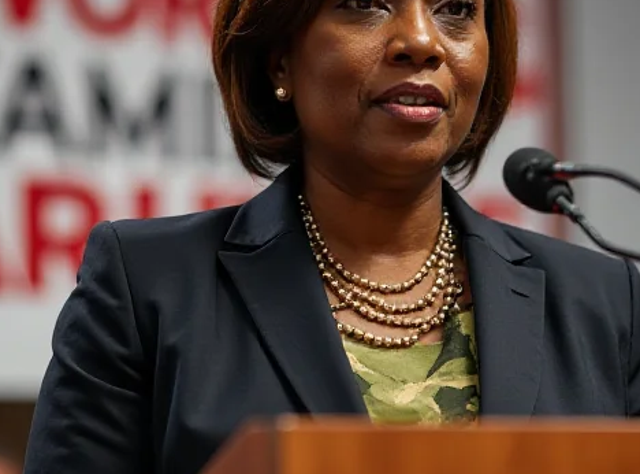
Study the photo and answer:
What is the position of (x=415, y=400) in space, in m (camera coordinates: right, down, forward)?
(0.10, 0.18, 3.93)

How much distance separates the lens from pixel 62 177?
9.56m

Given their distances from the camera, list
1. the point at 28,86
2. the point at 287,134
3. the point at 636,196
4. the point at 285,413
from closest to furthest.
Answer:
the point at 285,413 → the point at 287,134 → the point at 28,86 → the point at 636,196

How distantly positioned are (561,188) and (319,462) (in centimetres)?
191

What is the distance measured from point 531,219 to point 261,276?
6.56 metres

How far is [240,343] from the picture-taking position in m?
3.86

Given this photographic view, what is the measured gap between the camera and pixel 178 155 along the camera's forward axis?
32.4 ft

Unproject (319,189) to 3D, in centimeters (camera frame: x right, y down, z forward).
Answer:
(0, -6, 427)

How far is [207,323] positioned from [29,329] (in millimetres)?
5610

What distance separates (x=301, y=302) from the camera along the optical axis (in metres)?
3.93

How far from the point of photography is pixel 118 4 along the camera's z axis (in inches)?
390

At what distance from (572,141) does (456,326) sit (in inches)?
275

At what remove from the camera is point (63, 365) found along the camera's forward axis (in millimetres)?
3877

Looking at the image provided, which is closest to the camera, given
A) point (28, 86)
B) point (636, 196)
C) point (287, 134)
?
point (287, 134)

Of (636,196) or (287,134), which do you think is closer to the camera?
(287,134)

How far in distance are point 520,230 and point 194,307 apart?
65 cm

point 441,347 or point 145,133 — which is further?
point 145,133

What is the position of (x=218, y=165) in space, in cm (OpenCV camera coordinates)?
(-28, -20, 993)

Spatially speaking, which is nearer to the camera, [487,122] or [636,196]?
[487,122]

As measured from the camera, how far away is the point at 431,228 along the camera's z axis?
429cm

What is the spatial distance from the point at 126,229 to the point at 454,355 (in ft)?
1.31

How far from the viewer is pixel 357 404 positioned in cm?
370

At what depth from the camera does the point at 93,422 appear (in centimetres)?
380
